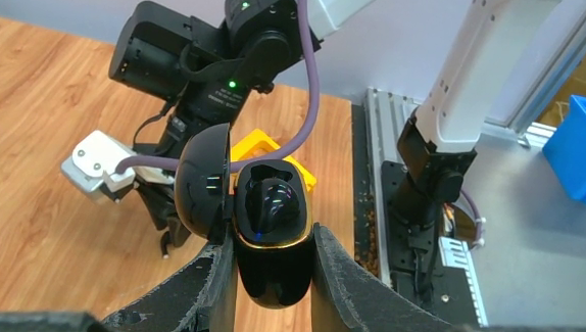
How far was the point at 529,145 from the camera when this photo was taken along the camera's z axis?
2.733 ft

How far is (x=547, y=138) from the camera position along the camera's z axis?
0.866 meters

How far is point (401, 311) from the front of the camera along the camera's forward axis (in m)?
0.080

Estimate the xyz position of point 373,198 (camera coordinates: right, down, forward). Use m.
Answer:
(0.114, 0.047, 0.637)

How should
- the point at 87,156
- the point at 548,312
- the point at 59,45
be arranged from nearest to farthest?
the point at 87,156 → the point at 548,312 → the point at 59,45

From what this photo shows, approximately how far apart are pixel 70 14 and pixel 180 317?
0.871m

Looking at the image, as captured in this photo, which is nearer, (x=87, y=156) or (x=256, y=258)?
(x=256, y=258)

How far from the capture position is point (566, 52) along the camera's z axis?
75.4cm

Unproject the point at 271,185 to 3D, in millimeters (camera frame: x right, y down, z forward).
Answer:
(-6, 6, 124)

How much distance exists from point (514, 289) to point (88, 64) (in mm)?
710

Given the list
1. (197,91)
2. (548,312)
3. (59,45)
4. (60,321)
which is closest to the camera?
(60,321)

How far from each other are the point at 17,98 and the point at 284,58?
46.0 centimetres

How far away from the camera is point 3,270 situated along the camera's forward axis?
1.416ft

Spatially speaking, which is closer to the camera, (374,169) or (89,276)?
(89,276)

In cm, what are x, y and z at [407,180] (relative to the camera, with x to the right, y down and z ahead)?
(14.9, 1.9, 57.8)

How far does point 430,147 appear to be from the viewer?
510mm

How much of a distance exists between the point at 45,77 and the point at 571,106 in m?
0.856

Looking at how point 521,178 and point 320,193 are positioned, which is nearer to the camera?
point 320,193

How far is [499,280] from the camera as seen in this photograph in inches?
22.62

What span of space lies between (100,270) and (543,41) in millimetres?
759

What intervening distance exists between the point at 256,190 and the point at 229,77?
0.266 meters

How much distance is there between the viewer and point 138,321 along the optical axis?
0.070m

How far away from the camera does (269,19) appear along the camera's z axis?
1.126 feet
